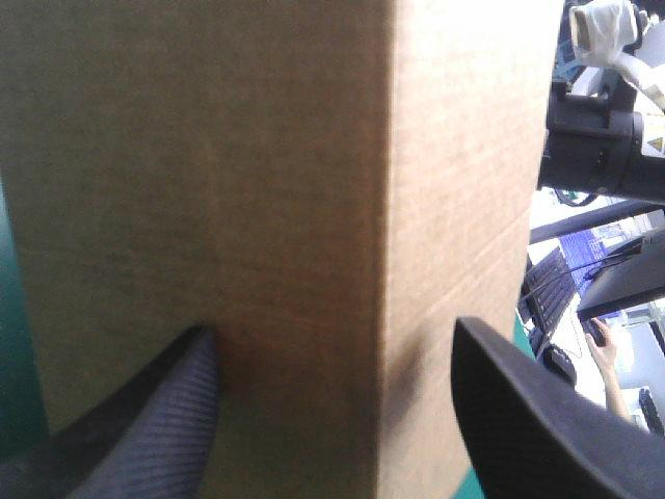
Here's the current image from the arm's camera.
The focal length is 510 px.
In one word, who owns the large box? Unknown
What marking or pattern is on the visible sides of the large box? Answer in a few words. No printing, just plain brown
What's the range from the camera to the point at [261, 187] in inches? 4.0 inches
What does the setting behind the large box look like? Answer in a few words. Workspace with a keyboard and equipment
